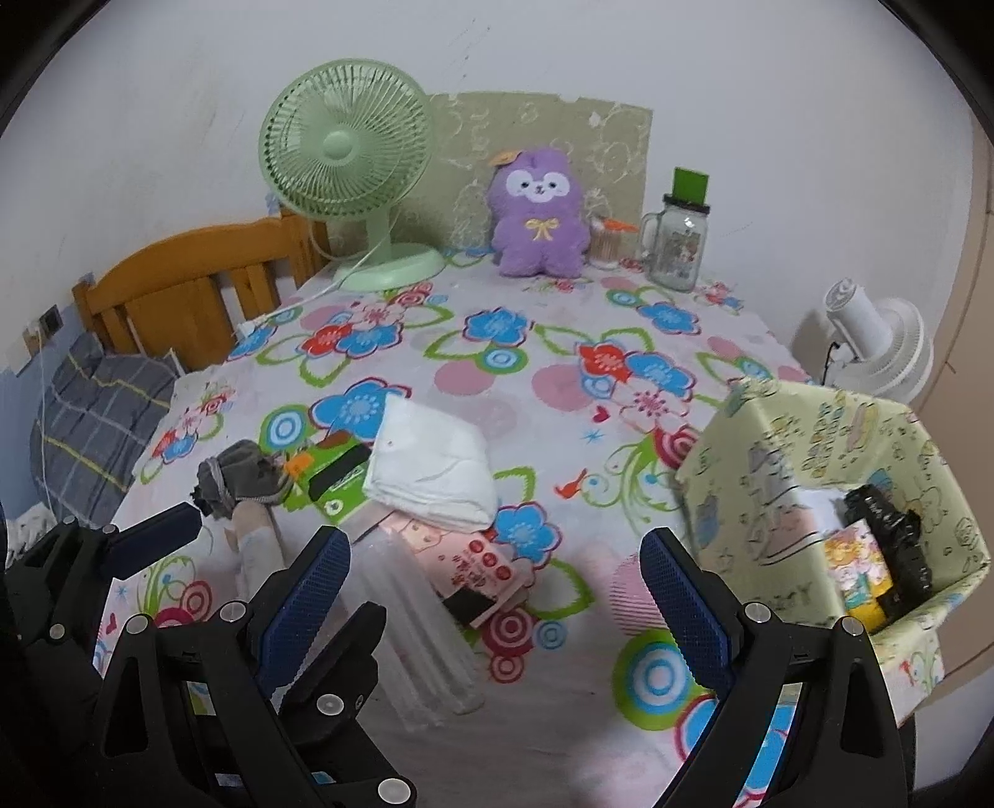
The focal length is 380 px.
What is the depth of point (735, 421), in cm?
16.6
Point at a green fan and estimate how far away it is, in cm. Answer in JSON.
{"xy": [346, 135], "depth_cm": 30.4}
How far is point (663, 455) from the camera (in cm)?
26.4
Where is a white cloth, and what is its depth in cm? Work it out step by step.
Position in the image: (429, 467)
Endpoints: (374, 444), (495, 491)
Apparent size = √((495 − 374)² + (491 − 444)²) = 130 px
Real size ≈ 7.3 cm
Distance from the camera = focal length × real size ÷ apparent size = 380 × 7.3 ÷ 130 = 21.3 cm
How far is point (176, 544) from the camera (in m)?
0.120
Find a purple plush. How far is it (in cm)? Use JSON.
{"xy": [540, 234], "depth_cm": 47.1}
